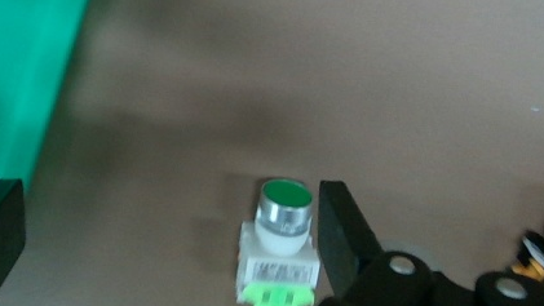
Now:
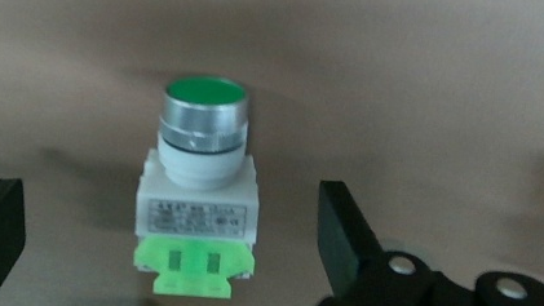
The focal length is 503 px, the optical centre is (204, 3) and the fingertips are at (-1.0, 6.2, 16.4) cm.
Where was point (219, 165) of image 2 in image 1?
[295, 242]
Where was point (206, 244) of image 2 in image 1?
[286, 287]
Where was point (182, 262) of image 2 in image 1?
[270, 297]
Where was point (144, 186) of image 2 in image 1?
[247, 250]
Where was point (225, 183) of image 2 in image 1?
[298, 252]
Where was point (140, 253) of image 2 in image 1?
[245, 292]
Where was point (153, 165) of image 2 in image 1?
[249, 235]
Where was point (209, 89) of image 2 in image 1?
[290, 192]
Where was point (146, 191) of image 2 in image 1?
[252, 257]
